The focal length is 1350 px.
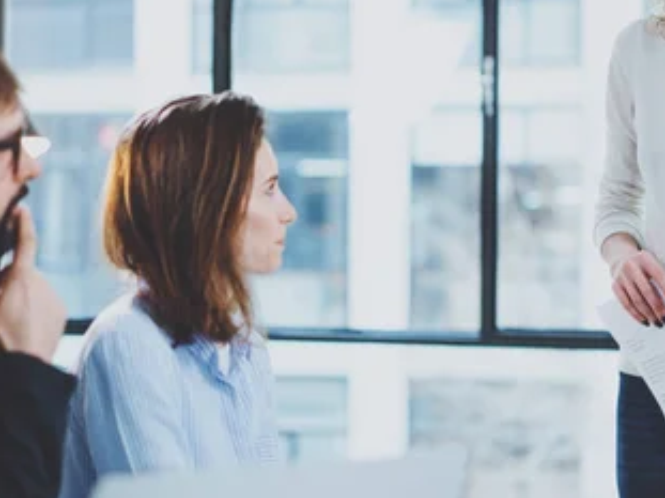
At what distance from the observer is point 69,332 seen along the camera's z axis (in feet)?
12.0

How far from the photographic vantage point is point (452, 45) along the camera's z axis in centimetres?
381

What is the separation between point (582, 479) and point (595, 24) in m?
1.56

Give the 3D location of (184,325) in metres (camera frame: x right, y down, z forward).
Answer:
(-0.19, 0.10, 1.78)

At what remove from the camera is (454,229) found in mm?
4239

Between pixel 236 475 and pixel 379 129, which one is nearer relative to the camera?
pixel 236 475

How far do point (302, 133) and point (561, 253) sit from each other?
938 millimetres

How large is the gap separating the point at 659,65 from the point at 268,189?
0.65m

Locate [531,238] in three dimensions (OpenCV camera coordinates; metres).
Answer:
(0.59, -0.03, 3.97)

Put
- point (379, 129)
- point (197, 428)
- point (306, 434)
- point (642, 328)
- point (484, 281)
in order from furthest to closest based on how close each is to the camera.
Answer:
point (306, 434) → point (379, 129) → point (484, 281) → point (642, 328) → point (197, 428)

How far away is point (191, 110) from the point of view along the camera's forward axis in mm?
1827

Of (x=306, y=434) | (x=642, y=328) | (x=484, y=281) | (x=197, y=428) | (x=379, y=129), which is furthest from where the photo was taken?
(x=306, y=434)

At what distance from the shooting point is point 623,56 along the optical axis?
7.03 ft

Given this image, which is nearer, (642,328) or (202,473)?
(202,473)

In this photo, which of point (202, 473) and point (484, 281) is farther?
point (484, 281)

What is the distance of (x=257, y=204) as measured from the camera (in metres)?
1.89

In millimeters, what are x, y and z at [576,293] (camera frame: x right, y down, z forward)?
(740, 137, 4085)

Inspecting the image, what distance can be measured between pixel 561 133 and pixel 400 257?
707mm

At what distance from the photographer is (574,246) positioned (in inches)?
170

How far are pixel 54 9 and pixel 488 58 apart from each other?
2351 millimetres

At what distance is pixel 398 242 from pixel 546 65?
0.86 meters

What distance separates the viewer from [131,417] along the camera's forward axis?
1696 mm

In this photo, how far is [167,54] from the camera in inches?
161
